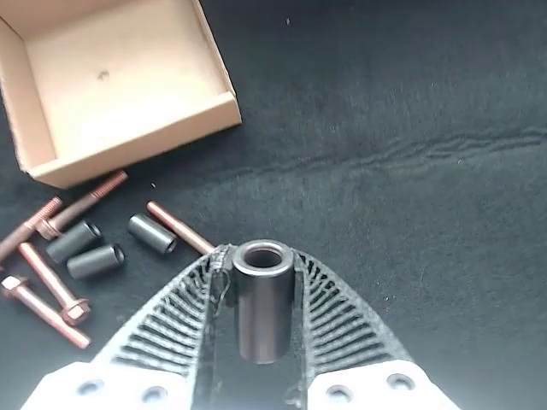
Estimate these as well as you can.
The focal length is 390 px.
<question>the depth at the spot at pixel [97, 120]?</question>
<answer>about 32.8 centimetres</answer>
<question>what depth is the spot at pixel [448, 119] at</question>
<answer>about 31.8 centimetres</answer>
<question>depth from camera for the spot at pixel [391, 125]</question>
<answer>about 32.0 centimetres</answer>
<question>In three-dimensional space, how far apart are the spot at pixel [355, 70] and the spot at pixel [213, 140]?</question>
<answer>about 13.6 centimetres</answer>
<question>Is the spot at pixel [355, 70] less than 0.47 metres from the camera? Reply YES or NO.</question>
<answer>YES</answer>
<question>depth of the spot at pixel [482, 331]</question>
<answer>about 27.7 centimetres</answer>
